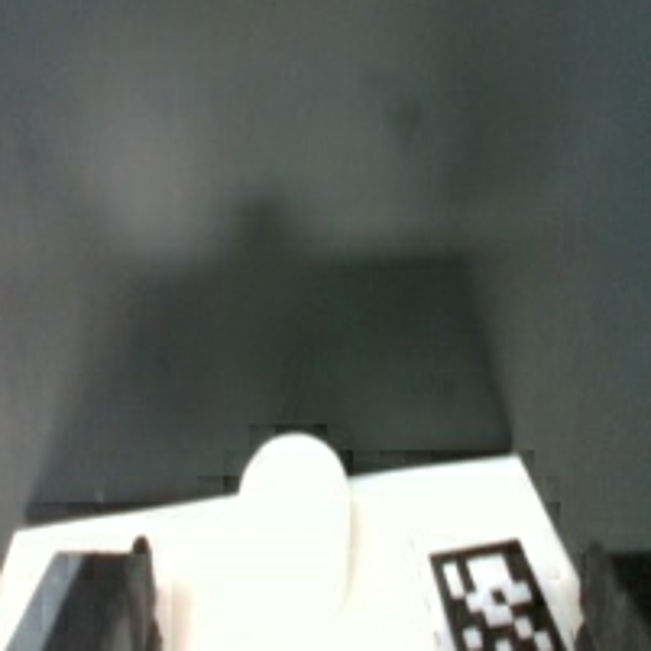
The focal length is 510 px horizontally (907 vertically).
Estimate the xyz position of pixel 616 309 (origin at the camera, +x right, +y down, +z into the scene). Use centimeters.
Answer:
(6.8, -0.2, 11.8)

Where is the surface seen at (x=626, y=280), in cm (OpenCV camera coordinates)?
(6.9, -0.6, 11.7)

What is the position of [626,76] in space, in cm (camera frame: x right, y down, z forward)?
(6.1, -2.8, 10.3)

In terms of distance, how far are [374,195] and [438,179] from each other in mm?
13

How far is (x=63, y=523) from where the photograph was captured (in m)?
0.11

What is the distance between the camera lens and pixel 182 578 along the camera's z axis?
99 millimetres

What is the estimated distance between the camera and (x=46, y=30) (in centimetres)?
8.4

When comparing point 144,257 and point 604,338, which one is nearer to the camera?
point 144,257

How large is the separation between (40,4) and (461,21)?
0.237 ft

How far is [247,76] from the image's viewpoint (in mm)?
91

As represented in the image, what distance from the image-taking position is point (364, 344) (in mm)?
110

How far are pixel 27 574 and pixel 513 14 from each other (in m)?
0.11

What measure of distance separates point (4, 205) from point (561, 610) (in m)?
0.11

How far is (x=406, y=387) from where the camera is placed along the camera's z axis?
0.12 meters

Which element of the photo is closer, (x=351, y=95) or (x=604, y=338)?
(x=351, y=95)

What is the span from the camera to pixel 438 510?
110 mm

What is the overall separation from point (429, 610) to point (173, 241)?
6.1 centimetres

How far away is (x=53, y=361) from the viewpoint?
100 mm

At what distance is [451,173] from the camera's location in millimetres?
102
